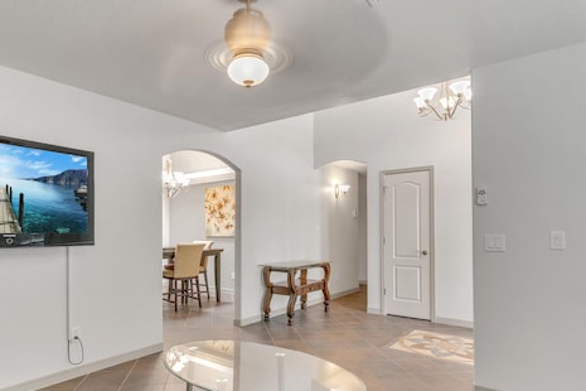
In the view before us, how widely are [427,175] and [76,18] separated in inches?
177

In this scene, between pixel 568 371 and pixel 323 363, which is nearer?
pixel 323 363

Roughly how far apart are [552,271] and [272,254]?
3404 millimetres

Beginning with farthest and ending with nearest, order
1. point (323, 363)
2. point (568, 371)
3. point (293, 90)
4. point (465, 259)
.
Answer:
point (465, 259)
point (293, 90)
point (568, 371)
point (323, 363)

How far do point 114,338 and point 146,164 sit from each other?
66.4 inches

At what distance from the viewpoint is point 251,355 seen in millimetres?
2240

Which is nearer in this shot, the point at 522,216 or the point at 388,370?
the point at 522,216

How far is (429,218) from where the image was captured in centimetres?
525

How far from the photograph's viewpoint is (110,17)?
2.09 meters

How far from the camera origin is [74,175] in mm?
2973

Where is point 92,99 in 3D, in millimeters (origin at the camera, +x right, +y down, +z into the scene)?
(-1784, -849, 3251)

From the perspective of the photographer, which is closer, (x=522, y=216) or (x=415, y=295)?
(x=522, y=216)

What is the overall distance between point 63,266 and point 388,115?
464 cm

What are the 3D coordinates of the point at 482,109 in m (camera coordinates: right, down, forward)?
(1.41, -0.64, 3.01)

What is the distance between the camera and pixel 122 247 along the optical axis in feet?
11.1

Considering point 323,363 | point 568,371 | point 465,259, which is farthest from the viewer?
point 465,259

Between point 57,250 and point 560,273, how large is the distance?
3737mm

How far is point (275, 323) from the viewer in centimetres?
488

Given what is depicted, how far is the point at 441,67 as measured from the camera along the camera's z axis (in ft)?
9.68

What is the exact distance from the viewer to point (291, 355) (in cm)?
227

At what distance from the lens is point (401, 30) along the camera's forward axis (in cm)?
238

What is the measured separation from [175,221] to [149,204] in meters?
4.62

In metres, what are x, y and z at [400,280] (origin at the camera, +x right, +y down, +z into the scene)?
(1.51, 1.23, 5.39)
